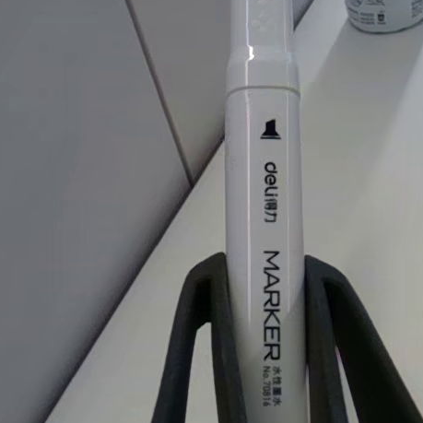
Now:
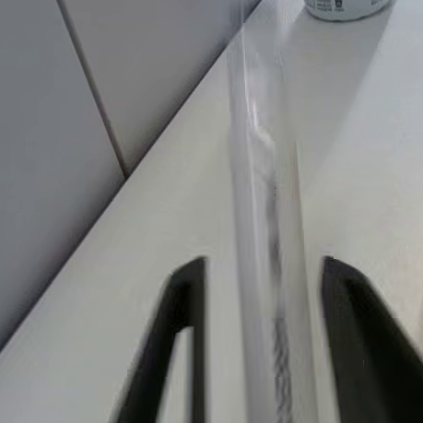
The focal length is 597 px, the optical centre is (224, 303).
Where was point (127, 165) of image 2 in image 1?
[192, 172]
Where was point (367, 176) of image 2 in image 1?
[411, 182]
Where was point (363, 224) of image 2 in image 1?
[408, 226]
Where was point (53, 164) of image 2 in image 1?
[133, 178]
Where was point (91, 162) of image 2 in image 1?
[163, 174]
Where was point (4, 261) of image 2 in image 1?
[95, 264]
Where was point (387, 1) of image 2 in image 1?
out of view
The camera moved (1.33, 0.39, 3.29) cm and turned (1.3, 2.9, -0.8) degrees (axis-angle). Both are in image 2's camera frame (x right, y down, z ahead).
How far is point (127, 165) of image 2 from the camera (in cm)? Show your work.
Match in image 1: (192, 172)
Lens distortion: small
Without the rotation = (192, 172) rotated by (-1.3, -2.9, 0.8) degrees = (164, 185)
Shift in x = 164 - 127 = 37 px
Pixels from centre = 164 - 224 = -60 px
Depth = (focal length · move right - pixels from centre · move ahead) / shift = (597 · 1.33 - (-60) · 3.29) / 37 = (794.01 - (-197.4)) / 37 = 991.41 / 37 = 26.8 cm
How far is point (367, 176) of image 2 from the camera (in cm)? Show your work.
Match in image 1: (411, 182)
Lens distortion: small
Without the rotation = (411, 182) rotated by (-1.3, -2.9, 0.8) degrees = (379, 200)
Shift in y = 200 - 176 = 24 px
Pixels from centre = 200 - 303 = -103 px
Depth = (focal length · move down - pixels from centre · move ahead) / shift = (597 · 0.39 - (-103) · 3.29) / 24 = (232.83 - (-338.87)) / 24 = 571.7 / 24 = 23.8 cm
